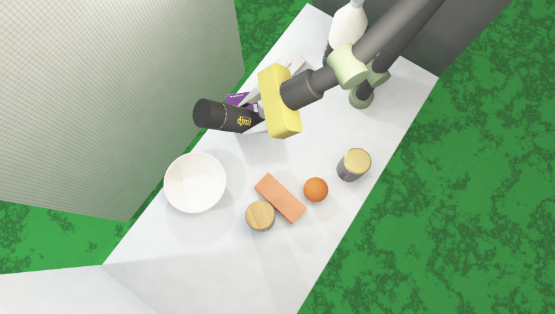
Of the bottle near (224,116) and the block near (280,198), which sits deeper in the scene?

block

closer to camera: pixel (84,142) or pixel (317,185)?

pixel (317,185)

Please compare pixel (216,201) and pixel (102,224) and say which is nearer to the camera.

pixel (216,201)

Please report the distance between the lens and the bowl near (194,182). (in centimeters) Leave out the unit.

95.0

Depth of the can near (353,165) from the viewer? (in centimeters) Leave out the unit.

86.0

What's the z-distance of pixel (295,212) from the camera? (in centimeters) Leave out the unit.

90.1

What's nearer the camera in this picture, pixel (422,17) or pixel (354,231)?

pixel (422,17)

